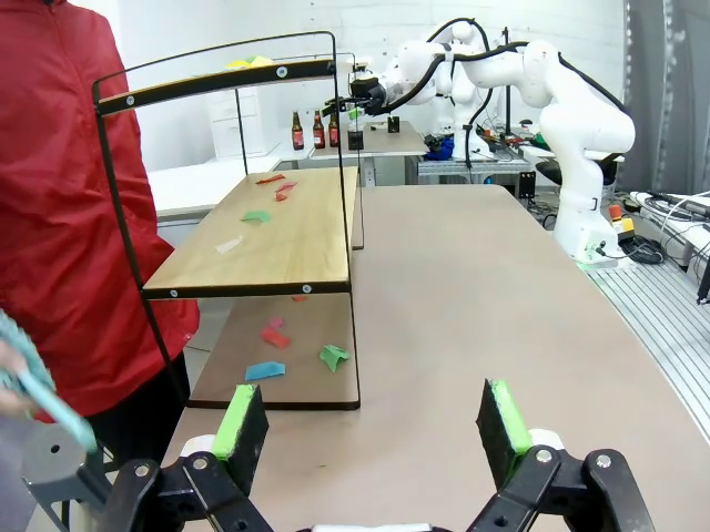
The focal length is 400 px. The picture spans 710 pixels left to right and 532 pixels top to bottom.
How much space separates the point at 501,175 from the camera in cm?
236.2

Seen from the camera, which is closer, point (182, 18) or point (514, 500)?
point (514, 500)

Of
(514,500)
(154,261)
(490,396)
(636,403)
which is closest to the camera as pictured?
(514,500)

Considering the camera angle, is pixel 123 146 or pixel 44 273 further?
pixel 123 146

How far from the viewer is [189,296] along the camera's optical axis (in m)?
0.352

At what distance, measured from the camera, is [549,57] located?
802 millimetres

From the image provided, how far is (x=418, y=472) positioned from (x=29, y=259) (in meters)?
0.520

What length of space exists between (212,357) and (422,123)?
3007mm

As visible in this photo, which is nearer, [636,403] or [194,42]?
[636,403]

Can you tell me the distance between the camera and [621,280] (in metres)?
0.874

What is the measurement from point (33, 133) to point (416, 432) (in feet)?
1.892

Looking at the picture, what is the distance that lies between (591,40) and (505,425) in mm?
4471

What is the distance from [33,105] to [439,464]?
62.4 centimetres

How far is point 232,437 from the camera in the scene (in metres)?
0.104

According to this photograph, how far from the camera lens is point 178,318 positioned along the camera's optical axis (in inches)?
25.78

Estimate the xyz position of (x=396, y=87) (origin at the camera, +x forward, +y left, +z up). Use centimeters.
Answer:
(98.7, -9.5, 49.4)

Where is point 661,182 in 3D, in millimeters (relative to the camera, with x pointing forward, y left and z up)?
(3119, -2975, 900)

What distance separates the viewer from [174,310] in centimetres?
64.8

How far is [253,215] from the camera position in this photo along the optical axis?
48.7 cm

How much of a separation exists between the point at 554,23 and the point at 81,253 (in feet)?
13.569

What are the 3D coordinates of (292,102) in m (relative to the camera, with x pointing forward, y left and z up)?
(2.525, 0.461, 1.152)

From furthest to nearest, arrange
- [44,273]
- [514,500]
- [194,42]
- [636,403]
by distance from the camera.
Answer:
[194,42] → [44,273] → [636,403] → [514,500]

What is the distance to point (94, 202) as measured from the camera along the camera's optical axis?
46.8cm
